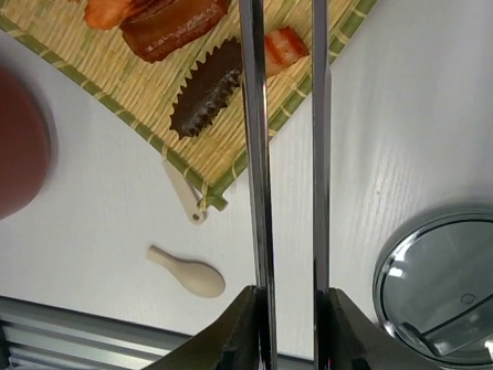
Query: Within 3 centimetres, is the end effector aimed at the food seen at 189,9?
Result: Nope.
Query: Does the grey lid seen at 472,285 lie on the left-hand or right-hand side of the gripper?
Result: Right.
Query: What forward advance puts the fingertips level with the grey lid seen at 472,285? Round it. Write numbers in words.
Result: Ten centimetres.
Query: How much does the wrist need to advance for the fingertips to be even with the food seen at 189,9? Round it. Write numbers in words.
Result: Twenty centimetres.
